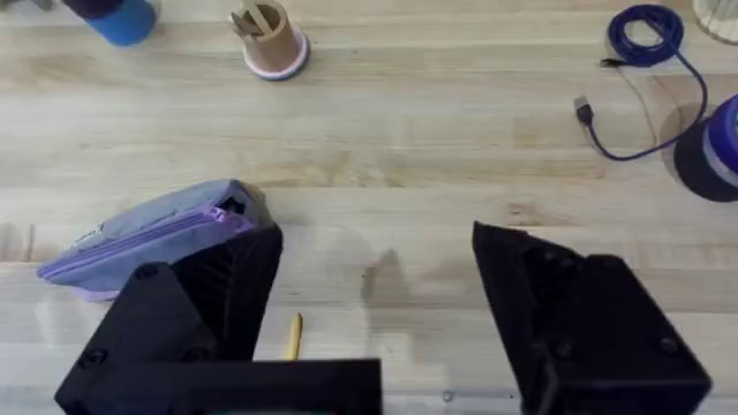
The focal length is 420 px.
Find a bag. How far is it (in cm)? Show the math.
Location: (188, 220)
Edge pixels: (59, 284), (246, 191)
Span in pixels = √((246 - 59)² + (284 - 191)²) = 209 px
Actual span ≈ 20.3 cm
Depth = focal length · actual span / span in pixels = 420 · 20.3 / 209 = 40.8 cm
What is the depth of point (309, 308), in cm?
47.0
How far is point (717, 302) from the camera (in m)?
0.443
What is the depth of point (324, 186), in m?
0.499
